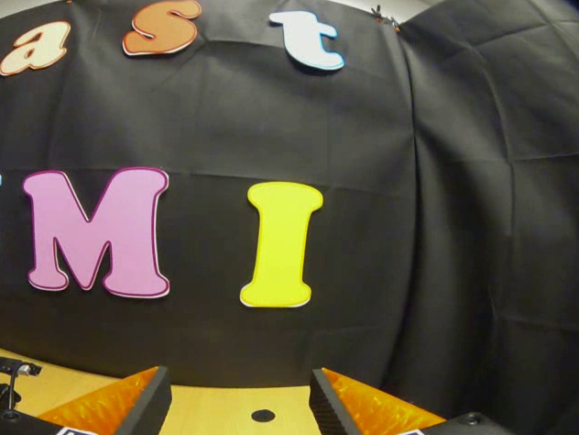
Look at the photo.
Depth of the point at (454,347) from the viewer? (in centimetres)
57.5
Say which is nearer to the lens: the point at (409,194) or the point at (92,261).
point at (92,261)
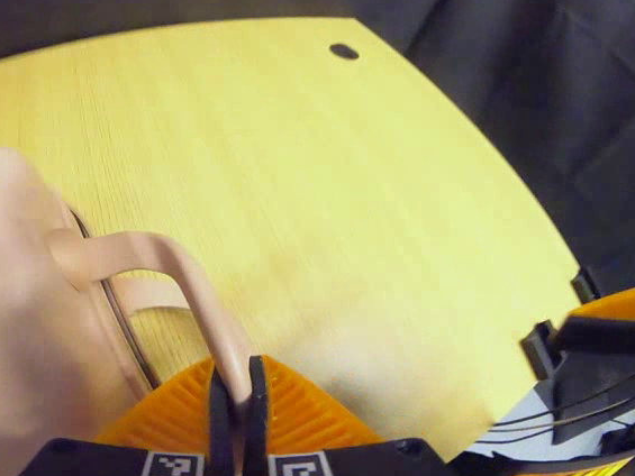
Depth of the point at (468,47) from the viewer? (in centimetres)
60.2
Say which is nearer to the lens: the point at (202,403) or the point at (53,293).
point at (202,403)
